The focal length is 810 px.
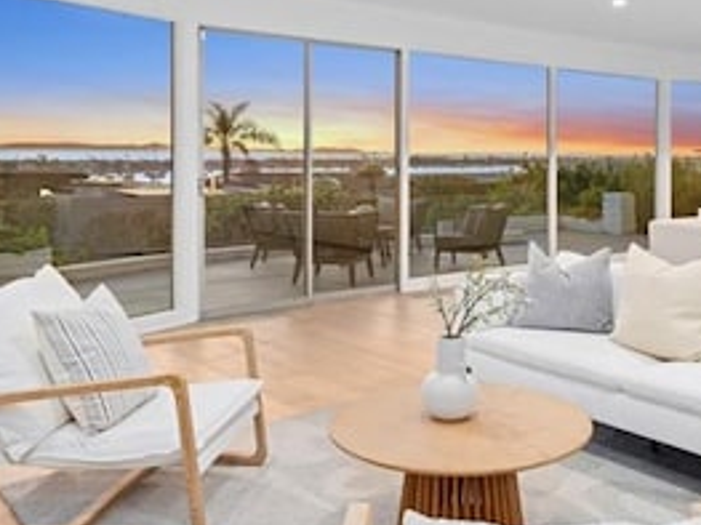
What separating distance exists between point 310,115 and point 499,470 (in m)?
4.75

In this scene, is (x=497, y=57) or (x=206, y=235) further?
(x=497, y=57)

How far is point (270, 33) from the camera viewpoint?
6.43 meters

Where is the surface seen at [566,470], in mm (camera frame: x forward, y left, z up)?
(3376, -901, -842)

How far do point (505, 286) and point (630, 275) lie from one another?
24.2 inches

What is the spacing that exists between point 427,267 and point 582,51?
302 centimetres

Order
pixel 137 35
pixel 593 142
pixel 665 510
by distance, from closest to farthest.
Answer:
pixel 665 510 → pixel 137 35 → pixel 593 142

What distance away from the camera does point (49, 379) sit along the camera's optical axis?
3197 millimetres

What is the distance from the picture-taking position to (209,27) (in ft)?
20.3

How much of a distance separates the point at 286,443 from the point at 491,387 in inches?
43.4

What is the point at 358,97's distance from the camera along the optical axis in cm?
709

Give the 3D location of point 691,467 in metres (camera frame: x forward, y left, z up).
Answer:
(3.34, -1.43, -0.85)

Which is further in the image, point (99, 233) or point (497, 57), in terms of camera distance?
point (497, 57)

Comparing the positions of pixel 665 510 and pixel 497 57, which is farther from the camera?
pixel 497 57

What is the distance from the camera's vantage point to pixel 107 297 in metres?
3.49

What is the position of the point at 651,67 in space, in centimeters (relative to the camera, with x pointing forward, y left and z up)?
(897, -358, 229)

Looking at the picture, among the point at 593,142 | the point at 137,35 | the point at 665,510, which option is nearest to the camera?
the point at 665,510

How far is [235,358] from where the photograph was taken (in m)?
5.40

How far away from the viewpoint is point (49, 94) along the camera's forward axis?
18.9ft

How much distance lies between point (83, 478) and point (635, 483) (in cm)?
222

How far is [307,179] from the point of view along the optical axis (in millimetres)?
6861

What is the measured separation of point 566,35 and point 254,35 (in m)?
3.58

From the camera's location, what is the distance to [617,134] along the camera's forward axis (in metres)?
9.05
